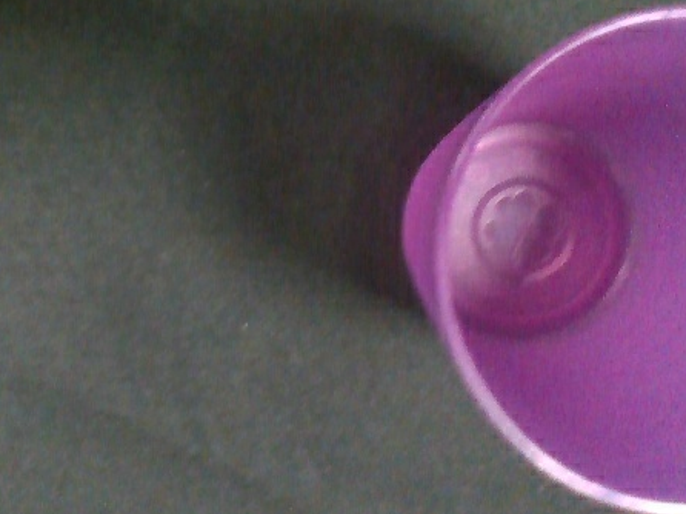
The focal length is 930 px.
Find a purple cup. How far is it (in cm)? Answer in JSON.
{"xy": [554, 222], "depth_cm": 22.4}
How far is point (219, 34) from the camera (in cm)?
23.0
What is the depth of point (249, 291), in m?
0.23
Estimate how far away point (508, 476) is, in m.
0.23
